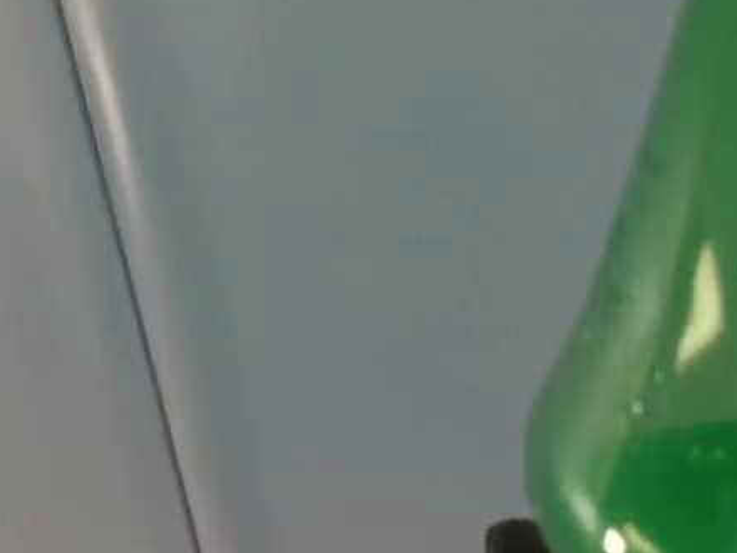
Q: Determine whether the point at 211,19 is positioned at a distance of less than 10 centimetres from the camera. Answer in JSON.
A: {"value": false}
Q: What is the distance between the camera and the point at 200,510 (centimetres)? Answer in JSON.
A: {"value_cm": 34.9}
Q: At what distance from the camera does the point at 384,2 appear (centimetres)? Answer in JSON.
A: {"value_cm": 28.3}
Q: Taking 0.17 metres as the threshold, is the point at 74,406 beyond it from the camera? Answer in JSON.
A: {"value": true}
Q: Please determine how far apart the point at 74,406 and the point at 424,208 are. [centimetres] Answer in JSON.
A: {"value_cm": 15.3}
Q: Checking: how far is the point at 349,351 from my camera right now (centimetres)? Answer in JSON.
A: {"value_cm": 30.9}
